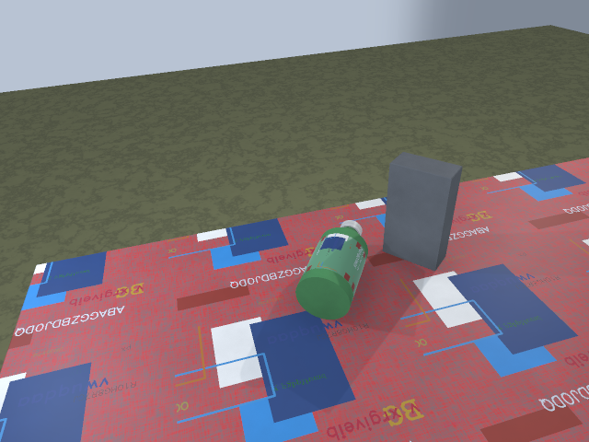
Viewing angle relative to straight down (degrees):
55
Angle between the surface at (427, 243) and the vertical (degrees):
0
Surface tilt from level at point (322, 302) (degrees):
90
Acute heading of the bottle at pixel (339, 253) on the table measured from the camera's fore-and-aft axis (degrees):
22
